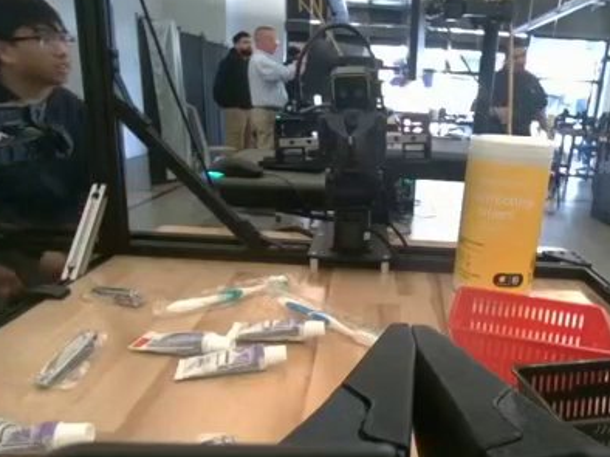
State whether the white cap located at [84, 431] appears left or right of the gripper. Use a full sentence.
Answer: To grasp the white cap located at [84, 431], the jaws have to slide left.
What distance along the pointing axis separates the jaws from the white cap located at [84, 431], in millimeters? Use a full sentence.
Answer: Looking down the gripper's axis, the fingertips are behind the white cap located at [84, 431] by 189 millimeters.
